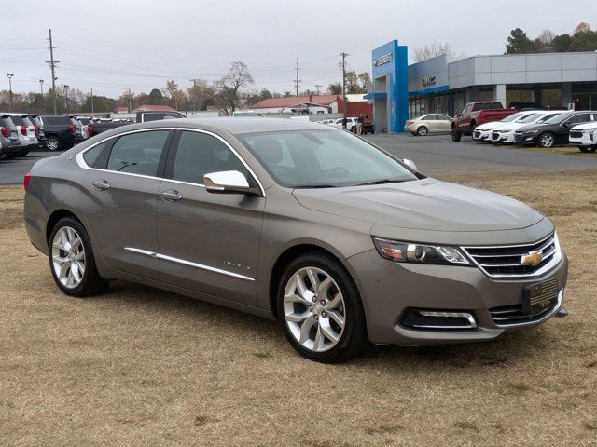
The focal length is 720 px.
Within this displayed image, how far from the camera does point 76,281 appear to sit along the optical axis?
6.18 metres

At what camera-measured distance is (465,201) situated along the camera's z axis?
4645 millimetres

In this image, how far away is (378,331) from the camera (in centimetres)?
420

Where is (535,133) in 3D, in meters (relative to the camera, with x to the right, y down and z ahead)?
(9.37, -3.55, 28.36)

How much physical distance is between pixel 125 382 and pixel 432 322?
1836 mm

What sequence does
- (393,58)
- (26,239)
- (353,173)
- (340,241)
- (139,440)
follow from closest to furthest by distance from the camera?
(139,440)
(340,241)
(353,173)
(26,239)
(393,58)

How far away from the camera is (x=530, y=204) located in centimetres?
1157

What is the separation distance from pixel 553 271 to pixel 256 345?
1998 mm

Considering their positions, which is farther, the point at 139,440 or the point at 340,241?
the point at 340,241

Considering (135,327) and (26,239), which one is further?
(26,239)

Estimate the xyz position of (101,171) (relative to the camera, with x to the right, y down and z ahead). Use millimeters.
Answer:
(-1651, -433, 6016)

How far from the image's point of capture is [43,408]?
3898 mm

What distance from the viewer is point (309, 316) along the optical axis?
14.8 ft

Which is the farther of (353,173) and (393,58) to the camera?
(393,58)

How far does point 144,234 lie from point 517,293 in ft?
9.29

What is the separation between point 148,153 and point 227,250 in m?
1.29

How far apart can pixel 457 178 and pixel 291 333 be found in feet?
40.8

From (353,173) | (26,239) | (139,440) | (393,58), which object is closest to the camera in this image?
(139,440)

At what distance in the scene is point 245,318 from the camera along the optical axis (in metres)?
5.55

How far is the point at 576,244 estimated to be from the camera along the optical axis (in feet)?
26.0

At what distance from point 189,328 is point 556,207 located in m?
7.52

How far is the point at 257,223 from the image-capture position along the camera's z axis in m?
4.74

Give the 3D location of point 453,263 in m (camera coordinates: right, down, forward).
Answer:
(0.88, 0.22, 4.06)
